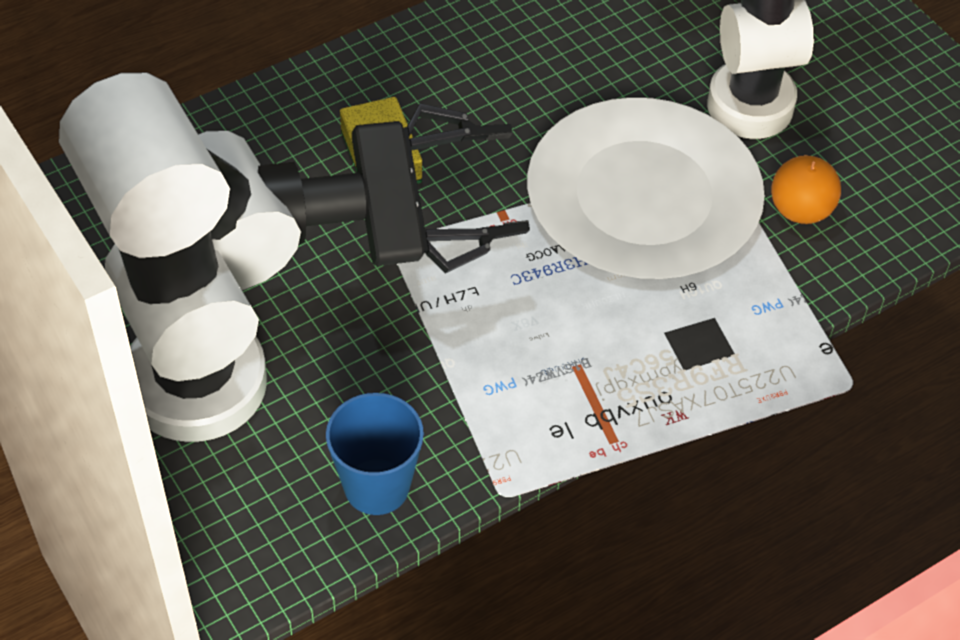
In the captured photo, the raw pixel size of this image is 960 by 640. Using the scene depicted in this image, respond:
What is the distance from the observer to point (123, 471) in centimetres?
124.7

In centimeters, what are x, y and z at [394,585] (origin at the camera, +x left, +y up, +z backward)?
(12.0, -37.3, -242.7)

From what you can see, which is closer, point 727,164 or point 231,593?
point 231,593

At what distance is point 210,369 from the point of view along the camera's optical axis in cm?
159.0

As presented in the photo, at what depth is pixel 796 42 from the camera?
5.949 feet

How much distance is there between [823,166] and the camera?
1.80 meters

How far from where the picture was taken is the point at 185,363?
156.3cm

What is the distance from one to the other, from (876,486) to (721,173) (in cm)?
85.2

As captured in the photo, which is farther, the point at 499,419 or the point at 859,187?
the point at 859,187

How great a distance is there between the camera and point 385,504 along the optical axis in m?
1.60

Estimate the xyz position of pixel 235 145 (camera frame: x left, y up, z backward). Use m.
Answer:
(0.231, 0.165, -1.632)

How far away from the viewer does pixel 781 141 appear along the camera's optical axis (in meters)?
1.91

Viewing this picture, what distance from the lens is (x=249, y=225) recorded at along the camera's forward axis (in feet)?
5.19

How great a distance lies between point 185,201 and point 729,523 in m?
1.31

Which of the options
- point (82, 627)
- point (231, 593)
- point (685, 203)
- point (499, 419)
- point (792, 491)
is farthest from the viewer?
point (792, 491)

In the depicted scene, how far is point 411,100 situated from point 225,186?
0.55 metres

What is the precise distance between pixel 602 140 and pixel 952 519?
3.165ft

